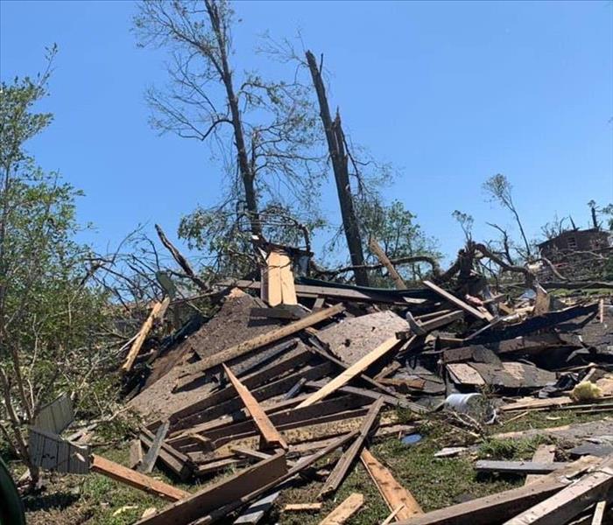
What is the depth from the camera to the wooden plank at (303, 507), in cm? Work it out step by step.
Opposite edges: (283, 508), (322, 507)
True size across the line of sight ~ 27.5 cm
Apparent size = sqrt((322 - 283)**2 + (508 - 507)**2) = 39 px
Focal length ~ 570 px
Distance = focal length * true size / apparent size = 570 * 27.5 / 39 = 401.9 cm
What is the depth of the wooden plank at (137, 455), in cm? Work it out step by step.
Opposite edges: (137, 439), (135, 468)
True size across the line of sight ~ 31.0 cm
Apparent size = sqrt((137 - 135)**2 + (468 - 439)**2) = 29 px
Distance = focal length * true size / apparent size = 570 * 31.0 / 29 = 609.3 cm
